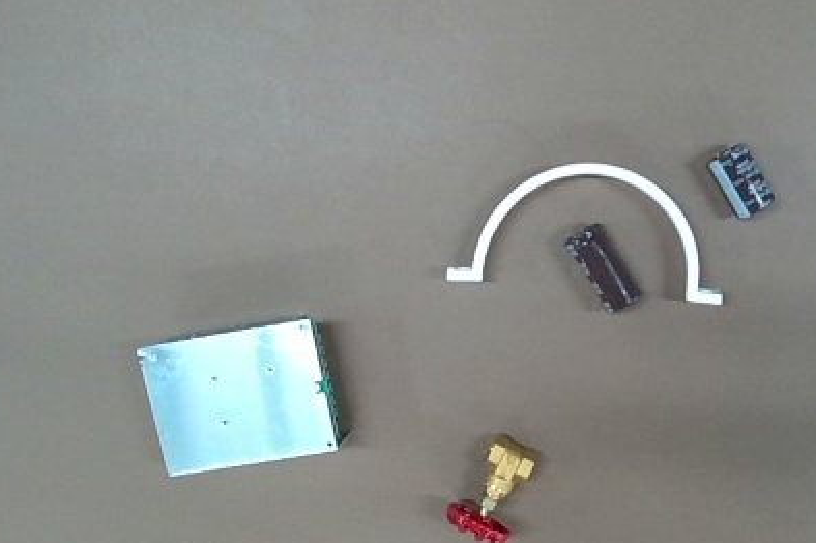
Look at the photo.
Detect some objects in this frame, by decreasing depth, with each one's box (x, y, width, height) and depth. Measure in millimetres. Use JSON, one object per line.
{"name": "brass valve", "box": [480, 435, 58, 79], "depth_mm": 597}
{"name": "silver metal box", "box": [139, 319, 203, 158], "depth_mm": 578}
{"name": "white curved handle", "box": [447, 162, 276, 143], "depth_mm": 573}
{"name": "black terminal block", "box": [565, 224, 75, 89], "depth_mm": 571}
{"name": "black terminal block", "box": [708, 143, 67, 77], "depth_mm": 558}

